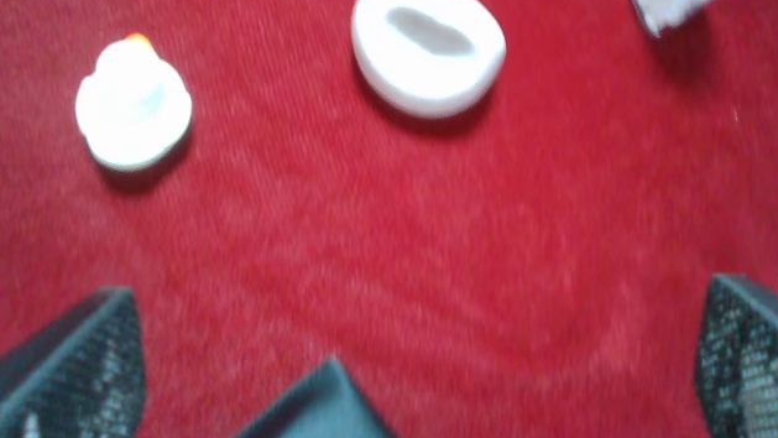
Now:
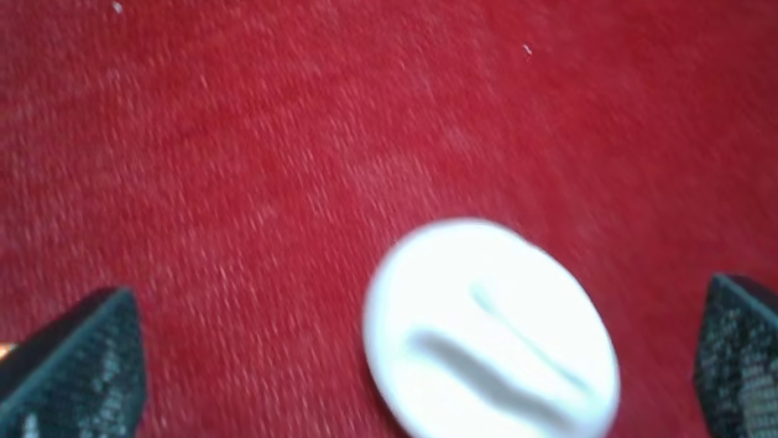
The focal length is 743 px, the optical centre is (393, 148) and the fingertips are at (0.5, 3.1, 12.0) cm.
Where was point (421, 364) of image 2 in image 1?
[387, 33]
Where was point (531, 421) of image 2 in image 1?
[455, 55]
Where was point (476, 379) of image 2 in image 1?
[421, 38]
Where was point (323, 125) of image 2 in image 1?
out of view
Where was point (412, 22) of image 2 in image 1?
out of view
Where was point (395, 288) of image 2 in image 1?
out of view
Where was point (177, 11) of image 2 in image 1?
out of view
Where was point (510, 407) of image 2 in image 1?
[442, 51]
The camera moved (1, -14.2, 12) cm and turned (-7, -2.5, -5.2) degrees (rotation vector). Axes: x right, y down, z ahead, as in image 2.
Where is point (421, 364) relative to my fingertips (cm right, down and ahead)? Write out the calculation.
Same point in image 1: (387, 33)
Lens distortion: small
Corrected for the turn = (387, 33) rotated by (7, 2.5, 5.2) degrees = (435, -61)
Parallax in y = -61 − 364 = -425 px
Pixels from centre = -61 − 148 = -209 px
Depth = (focal length × move down − pixels from centre × move ahead) / parallax = (743 × (-14.2) − (-209) × 12) / (-425) = (-10550.6 − (-2508)) / (-425) = -8042.6 / (-425) = 18.9 cm
Right of the camera = (x − centre x) × depth / focal length = (421 − 393) × 18.9 / 743 = 0.7 cm
Down from the camera = (y − centre y) × depth / focal length = (364 − 148) × 18.9 / 743 = 5.5 cm
Offset = (right, down, depth) − fingertips = (0.7, 5.5, 18.9) − (0.5, 3.1, 12.0) = (0.2, 2.4, 6.9) cm
Between the fingers? no
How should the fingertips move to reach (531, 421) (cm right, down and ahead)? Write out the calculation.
Same point in image 1: (455, 55)
Lens distortion: small
Corrected for the turn = (455, 55) rotated by (7, 2.5, 5.2) degrees = (502, -32)
Parallax in y = -32 − 421 = -453 px
Pixels from centre = -32 − 148 = -180 px
Depth = (focal length × move down − pixels from centre × move ahead) / parallax = (743 × (-14.2) − (-180) × 12) / (-453) = (-10550.6 − (-2160)) / (-453) = -8390.6 / (-453) = 18.5 cm
Right of the camera = (x − centre x) × depth / focal length = (531 − 393) × 18.5 / 743 = 3.4 cm
Down from the camera = (y − centre y) × depth / focal length = (421 − 148) × 18.5 / 743 = 6.8 cm
Offset = (right, down, depth) − fingertips = (3.4, 6.8, 18.5) − (0.5, 3.1, 12.0) = (2.9, 3.7, 6.5) cm
Between the fingers? no
